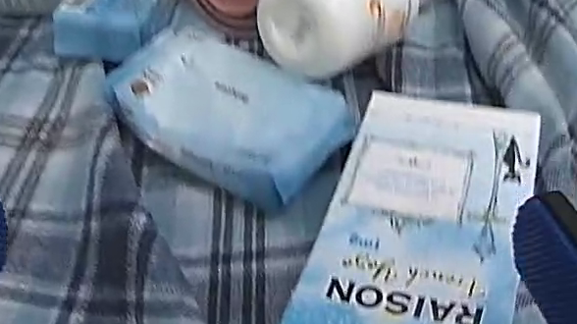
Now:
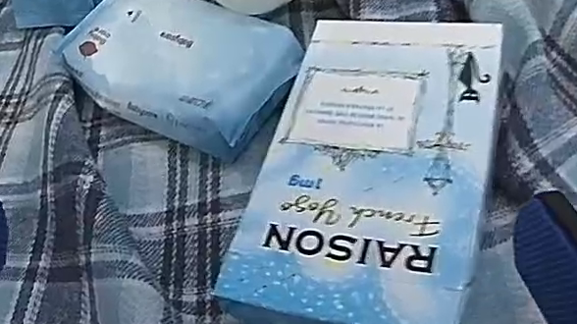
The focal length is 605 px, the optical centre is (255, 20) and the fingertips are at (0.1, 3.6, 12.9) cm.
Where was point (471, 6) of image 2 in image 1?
[507, 93]
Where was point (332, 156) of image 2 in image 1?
[389, 220]
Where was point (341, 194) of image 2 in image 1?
[398, 255]
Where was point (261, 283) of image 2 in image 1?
out of view
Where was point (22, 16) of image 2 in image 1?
[62, 43]
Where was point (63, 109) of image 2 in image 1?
[110, 145]
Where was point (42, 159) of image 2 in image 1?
[86, 193]
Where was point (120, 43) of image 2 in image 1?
[173, 88]
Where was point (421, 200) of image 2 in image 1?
[470, 265]
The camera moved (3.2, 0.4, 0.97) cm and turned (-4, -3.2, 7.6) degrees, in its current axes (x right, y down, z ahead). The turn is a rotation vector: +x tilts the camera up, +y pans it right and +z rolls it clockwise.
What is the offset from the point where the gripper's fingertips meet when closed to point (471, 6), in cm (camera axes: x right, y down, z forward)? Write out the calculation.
In image 1: (507, 93)
Lens distortion: too large to triangulate
Depth by eye ≈ 18.2 cm
Right of the camera ≈ 6.8 cm
Down from the camera ≈ -0.4 cm
From the fingertips = (right, down, depth) - fingertips = (6.8, -0.4, 18.2) - (0.1, 3.6, 12.9) = (6.7, -4.0, 5.3) cm
Would closing now pinch that exact spot? no
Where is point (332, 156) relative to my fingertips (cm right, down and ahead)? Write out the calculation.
In image 1: (389, 220)
Lens distortion: too large to triangulate
Depth by eye ≈ 14.5 cm
Right of the camera = (x - centre x) × depth / focal length = (332 - 255) × 14.5 / 605 = 1.8 cm
Down from the camera = (y - centre y) × depth / focal length = (156 - 20) × 14.5 / 605 = 3.3 cm
From the fingertips = (right, down, depth) - fingertips = (1.8, 3.3, 14.5) - (0.1, 3.6, 12.9) = (1.7, -0.3, 1.6) cm
Would closing now pinch that exact spot? no
